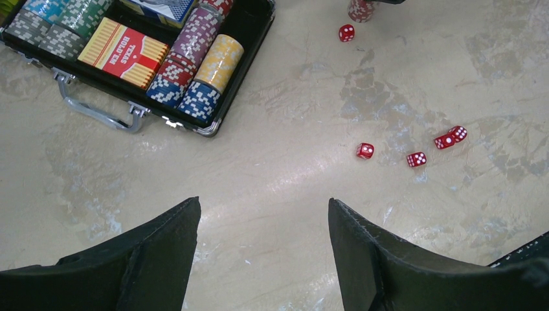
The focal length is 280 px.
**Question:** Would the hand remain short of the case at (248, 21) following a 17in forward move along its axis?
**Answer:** No.

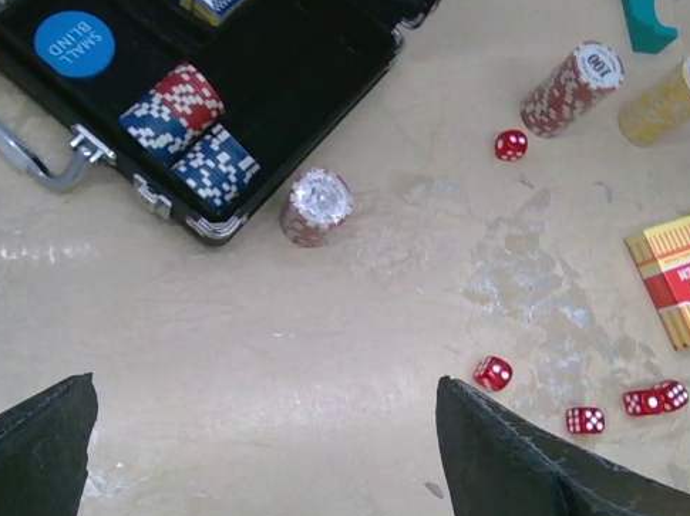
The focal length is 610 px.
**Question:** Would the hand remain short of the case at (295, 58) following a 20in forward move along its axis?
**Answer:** No.

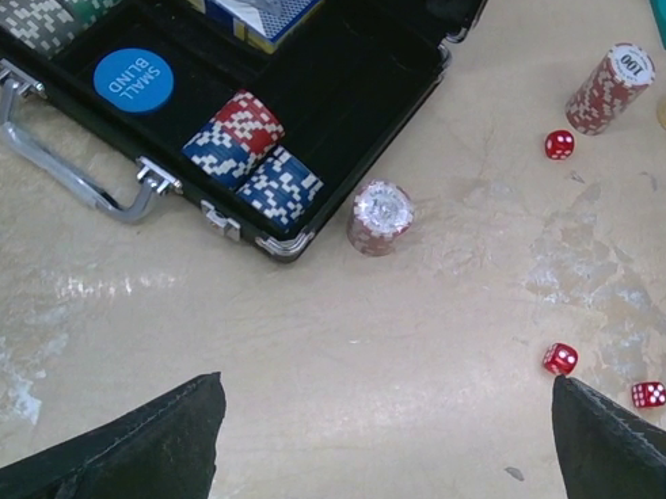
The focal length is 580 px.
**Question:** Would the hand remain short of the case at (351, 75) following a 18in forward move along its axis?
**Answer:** No.

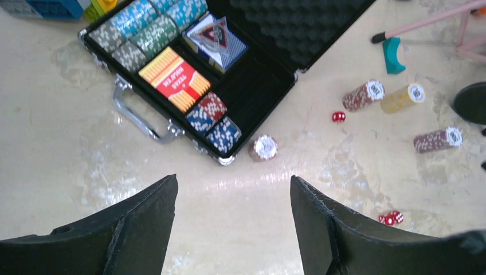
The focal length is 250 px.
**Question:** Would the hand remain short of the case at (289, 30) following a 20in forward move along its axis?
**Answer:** No.

